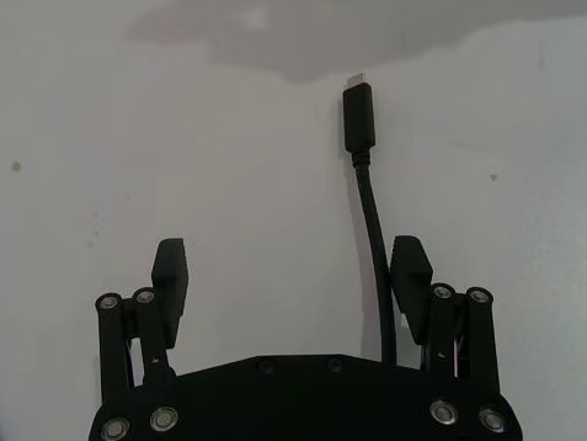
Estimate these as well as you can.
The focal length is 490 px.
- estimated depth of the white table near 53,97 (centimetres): 26.4
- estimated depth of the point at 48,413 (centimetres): 22.3
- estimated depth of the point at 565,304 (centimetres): 17.2
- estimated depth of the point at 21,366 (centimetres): 23.2
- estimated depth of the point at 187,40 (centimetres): 25.2
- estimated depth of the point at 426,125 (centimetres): 20.4
